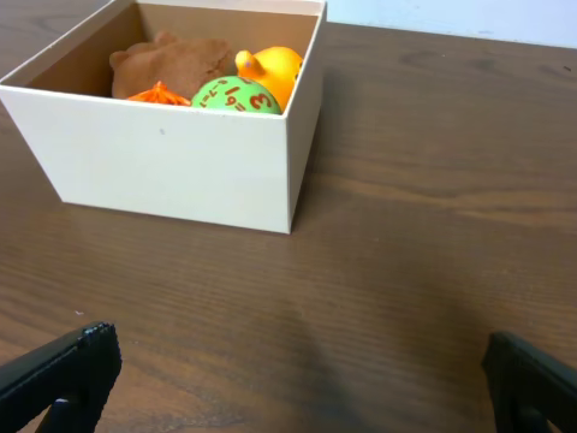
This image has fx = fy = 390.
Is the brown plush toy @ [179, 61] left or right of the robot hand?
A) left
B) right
A
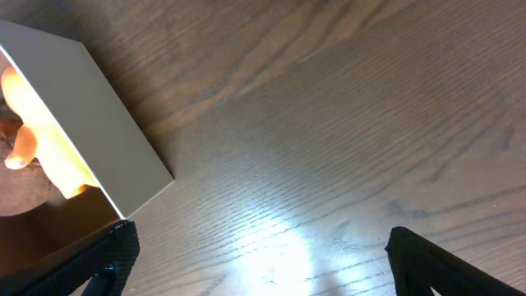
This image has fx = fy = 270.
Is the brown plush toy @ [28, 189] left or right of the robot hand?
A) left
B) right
A
